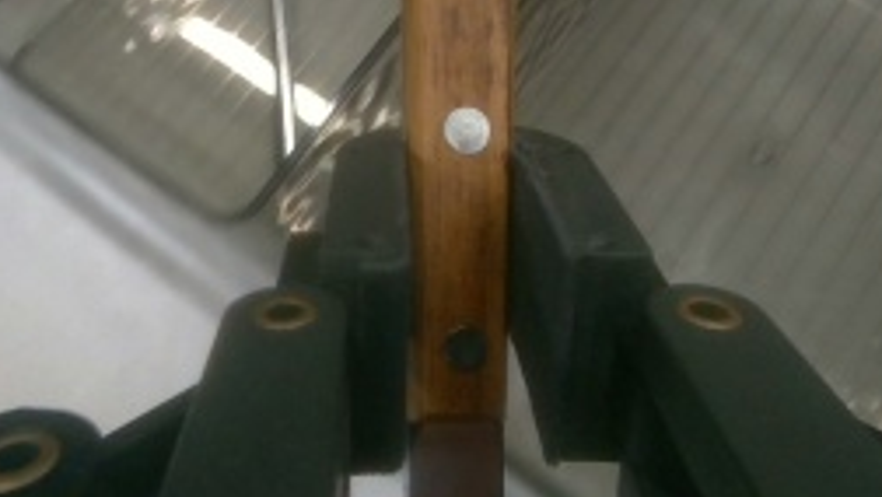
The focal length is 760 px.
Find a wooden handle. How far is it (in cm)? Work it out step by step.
Pixel: (474, 278)
Edges: (407, 68), (509, 68)
Size in pixels = 509 - 407 = 102 px
Physical size: about 1.1 cm
Depth = focal length * physical size / size in pixels = 760 * 1.1 / 102 = 8.2 cm
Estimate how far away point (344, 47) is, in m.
0.28
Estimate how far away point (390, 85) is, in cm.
21.1
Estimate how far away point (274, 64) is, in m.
0.28
